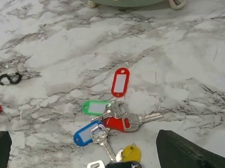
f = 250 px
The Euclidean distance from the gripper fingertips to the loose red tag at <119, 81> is 226 millimetres.
